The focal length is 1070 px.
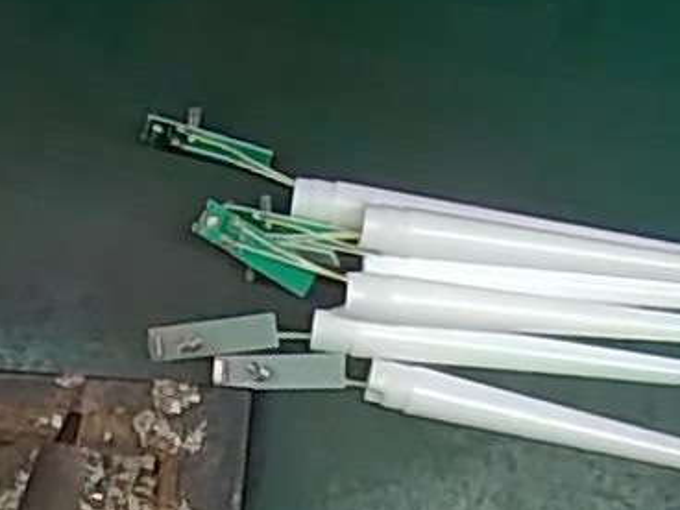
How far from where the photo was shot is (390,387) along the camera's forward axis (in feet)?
0.832

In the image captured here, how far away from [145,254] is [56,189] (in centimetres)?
2.8

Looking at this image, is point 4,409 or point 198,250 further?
point 198,250

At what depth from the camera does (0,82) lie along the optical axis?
0.277 m

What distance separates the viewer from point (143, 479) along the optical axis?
25.4 cm

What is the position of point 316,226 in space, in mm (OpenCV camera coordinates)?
(-6, -7, 266)

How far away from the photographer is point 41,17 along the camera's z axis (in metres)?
0.285

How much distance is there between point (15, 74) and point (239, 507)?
0.125 meters

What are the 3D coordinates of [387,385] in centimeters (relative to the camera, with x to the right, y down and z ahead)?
(1.1, 3.1, 25.4)

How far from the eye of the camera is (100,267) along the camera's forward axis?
0.898ft

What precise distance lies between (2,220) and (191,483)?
0.083 metres

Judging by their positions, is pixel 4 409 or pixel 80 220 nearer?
pixel 4 409

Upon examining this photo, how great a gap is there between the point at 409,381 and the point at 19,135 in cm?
11.8

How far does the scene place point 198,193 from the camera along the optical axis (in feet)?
0.917

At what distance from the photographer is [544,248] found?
0.891 ft

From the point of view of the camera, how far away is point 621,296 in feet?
0.895

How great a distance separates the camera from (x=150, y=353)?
0.264 metres

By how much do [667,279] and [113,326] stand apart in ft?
0.463

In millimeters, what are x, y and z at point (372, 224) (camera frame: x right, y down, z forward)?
(8, -7, 255)

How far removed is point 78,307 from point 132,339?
16mm

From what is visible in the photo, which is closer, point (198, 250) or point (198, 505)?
point (198, 505)
